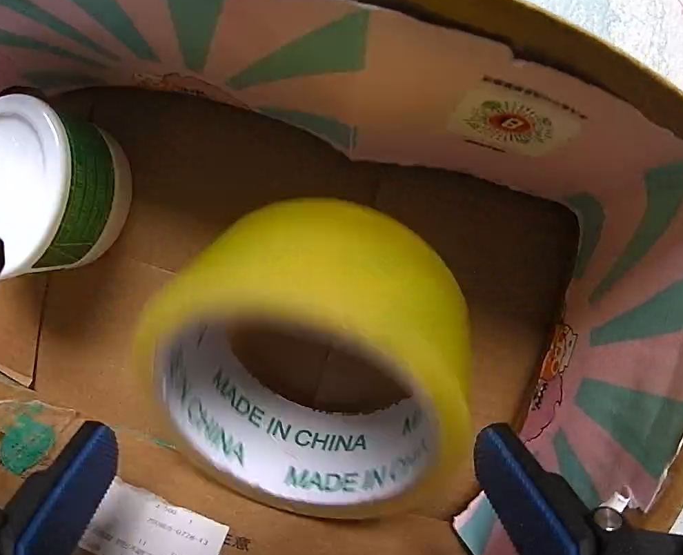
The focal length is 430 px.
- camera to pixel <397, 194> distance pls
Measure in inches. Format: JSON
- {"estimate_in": 6.2}
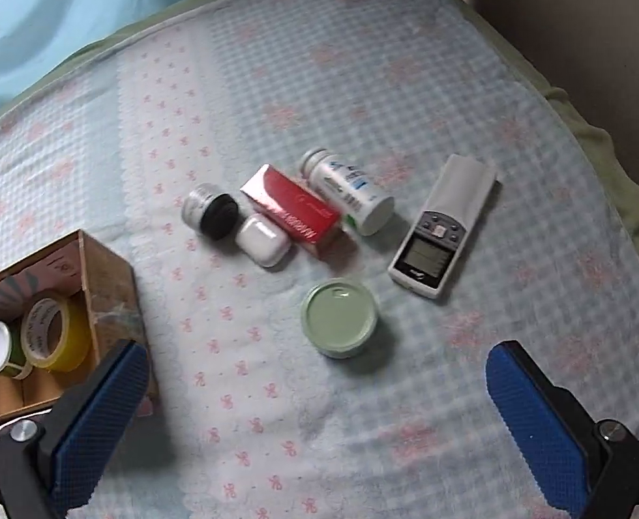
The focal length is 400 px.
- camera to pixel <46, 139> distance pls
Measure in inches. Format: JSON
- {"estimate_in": 22.7}
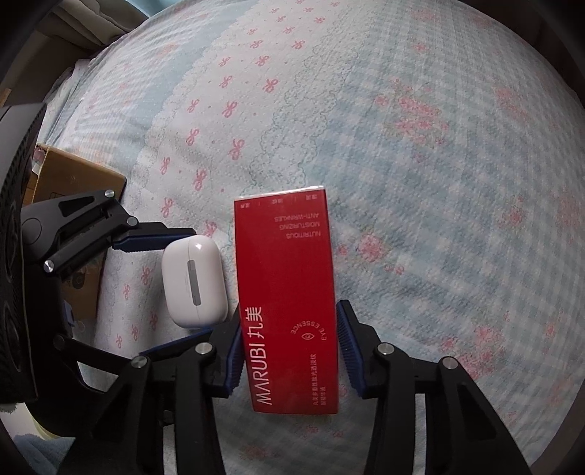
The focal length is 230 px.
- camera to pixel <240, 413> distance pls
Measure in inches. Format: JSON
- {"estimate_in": 5.2}
